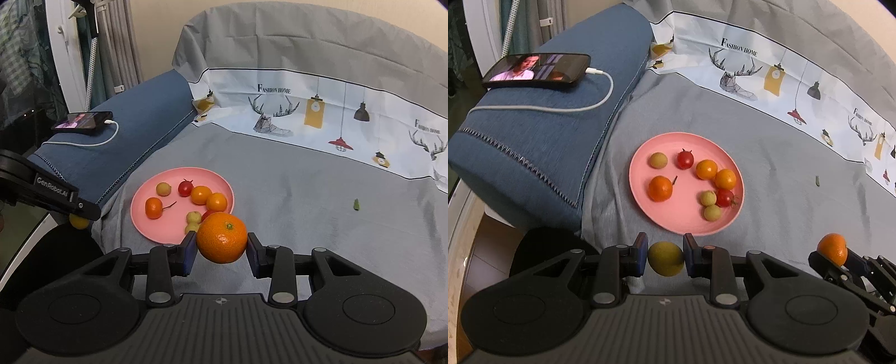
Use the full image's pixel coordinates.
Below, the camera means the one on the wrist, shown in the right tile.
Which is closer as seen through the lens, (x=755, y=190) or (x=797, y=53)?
(x=755, y=190)

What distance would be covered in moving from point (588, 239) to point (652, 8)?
62.6cm

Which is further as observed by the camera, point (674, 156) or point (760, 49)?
point (760, 49)

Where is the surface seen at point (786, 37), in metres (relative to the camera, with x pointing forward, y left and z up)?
(0.455, -0.383, 0.479)

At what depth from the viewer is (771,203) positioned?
1.229 feet

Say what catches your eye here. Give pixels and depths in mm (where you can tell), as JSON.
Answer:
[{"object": "mandarin", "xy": [832, 248], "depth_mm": 144}, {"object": "yellow-green fruit", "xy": [665, 259], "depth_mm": 130}, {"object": "pink plate", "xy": [686, 224], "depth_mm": 319}, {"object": "printed white cloth band", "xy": [770, 79]}, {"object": "blue cushion", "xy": [546, 134], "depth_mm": 199}, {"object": "small green scrap", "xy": [817, 181], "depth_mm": 434}]

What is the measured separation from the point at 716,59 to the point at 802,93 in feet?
1.071

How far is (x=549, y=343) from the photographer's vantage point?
35mm

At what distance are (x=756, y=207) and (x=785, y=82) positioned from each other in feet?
1.638

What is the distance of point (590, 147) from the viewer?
29.2 centimetres

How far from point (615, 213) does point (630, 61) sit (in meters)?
0.313

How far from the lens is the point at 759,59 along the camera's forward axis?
530 mm

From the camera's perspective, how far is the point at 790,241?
33.9 centimetres

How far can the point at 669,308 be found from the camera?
0.056m

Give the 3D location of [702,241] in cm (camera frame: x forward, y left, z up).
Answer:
(31.3, -5.6, -8.3)

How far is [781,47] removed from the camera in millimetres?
483

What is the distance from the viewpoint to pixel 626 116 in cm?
38.1

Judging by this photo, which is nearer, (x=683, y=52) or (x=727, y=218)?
(x=727, y=218)
